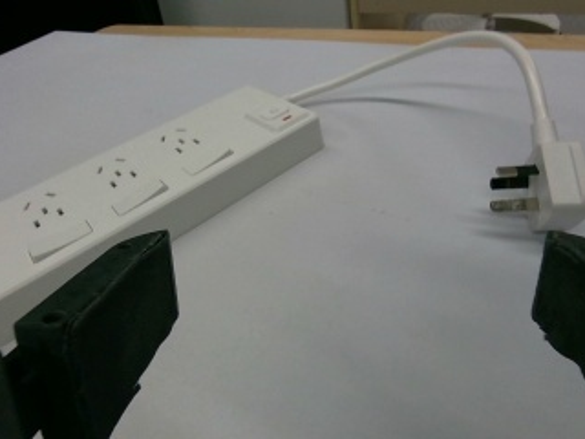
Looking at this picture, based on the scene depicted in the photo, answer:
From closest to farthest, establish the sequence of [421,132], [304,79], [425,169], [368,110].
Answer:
[425,169] → [421,132] → [368,110] → [304,79]

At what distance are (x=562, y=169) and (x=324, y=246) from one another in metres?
0.114

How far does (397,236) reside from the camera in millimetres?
200

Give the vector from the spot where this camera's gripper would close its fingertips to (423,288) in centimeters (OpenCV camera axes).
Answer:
(4.3, 2.4, 6.3)

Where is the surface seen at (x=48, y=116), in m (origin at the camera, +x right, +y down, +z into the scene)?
(-0.234, -0.099, 0.395)

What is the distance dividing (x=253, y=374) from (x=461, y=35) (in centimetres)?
22.9

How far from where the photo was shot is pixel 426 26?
167.4 cm

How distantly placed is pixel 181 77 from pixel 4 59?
1.083 ft

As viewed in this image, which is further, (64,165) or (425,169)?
(64,165)

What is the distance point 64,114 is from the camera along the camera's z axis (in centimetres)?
39.1

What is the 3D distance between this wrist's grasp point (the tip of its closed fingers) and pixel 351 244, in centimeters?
9.2

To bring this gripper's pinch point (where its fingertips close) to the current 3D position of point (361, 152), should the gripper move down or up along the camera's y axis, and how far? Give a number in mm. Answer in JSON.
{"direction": "up", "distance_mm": 51}

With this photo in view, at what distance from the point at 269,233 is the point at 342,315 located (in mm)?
68

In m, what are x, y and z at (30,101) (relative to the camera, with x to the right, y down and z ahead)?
(-0.275, -0.124, 0.434)

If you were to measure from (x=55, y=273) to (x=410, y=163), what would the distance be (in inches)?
7.92

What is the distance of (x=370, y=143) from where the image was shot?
26.8cm

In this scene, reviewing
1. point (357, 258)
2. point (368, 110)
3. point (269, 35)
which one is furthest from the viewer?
point (269, 35)

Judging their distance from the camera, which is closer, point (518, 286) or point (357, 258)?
point (518, 286)

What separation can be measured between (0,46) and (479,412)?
1.386 meters

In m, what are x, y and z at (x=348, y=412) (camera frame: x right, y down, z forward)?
(0.020, 0.070, 0.142)

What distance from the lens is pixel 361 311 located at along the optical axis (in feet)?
0.564

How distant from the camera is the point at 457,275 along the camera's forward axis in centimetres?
17.6

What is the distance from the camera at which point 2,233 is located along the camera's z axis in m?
0.221

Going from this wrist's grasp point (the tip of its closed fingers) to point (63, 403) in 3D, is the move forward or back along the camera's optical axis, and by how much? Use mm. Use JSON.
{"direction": "back", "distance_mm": 50}

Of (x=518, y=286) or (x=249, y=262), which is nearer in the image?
(x=518, y=286)

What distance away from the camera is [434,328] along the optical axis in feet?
0.523

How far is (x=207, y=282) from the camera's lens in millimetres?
201
